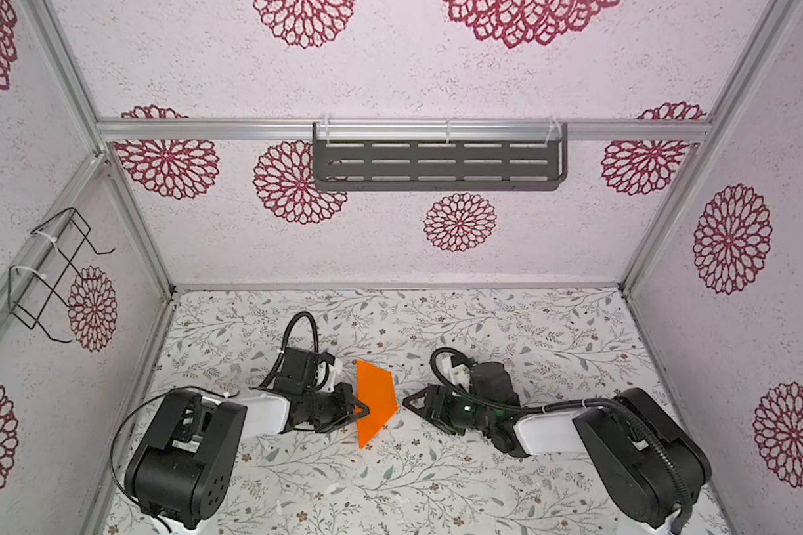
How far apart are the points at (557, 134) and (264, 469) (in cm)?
85.3
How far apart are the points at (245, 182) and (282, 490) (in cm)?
64.5
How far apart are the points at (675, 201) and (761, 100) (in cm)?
23.7
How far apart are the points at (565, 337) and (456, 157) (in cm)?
49.0
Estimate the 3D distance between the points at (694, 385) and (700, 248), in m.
0.291
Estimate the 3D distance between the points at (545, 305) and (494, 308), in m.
0.130
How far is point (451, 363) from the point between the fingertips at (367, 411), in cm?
19.2
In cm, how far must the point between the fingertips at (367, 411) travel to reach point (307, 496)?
19.6
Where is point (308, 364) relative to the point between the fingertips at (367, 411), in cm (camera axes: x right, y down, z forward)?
-9.8, -10.2, -14.3
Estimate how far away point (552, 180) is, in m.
0.955
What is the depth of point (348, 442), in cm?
97.6
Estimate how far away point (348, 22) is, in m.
0.821
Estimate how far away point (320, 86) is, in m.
0.899
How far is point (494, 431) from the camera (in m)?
0.785
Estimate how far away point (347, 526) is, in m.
0.865
